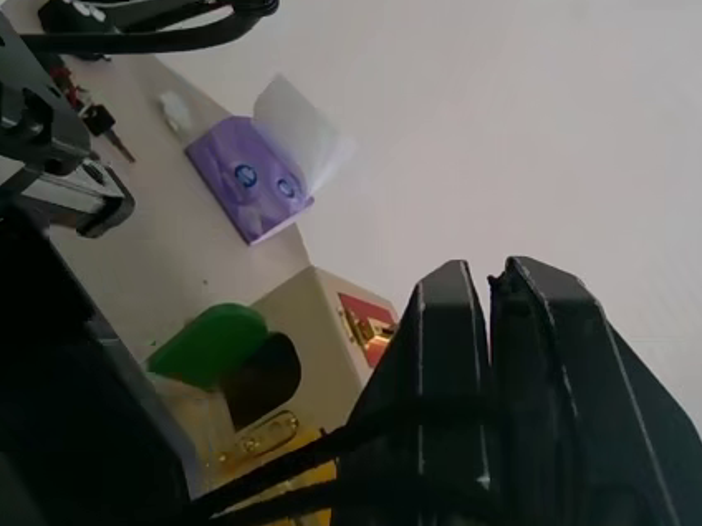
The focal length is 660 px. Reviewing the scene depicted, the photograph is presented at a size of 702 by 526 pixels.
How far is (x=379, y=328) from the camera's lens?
409 millimetres

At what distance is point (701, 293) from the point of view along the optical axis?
74.0cm

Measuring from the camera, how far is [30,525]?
0.07 metres

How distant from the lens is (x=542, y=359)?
6.9cm

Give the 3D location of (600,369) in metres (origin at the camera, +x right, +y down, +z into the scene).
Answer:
(0.025, 0.011, 0.065)

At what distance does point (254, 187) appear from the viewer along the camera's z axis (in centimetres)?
61.6

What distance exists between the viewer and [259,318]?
1.254 feet

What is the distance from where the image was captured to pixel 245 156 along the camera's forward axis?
24.42 inches

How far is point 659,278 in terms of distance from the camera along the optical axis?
75.2 cm

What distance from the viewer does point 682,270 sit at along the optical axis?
744 millimetres
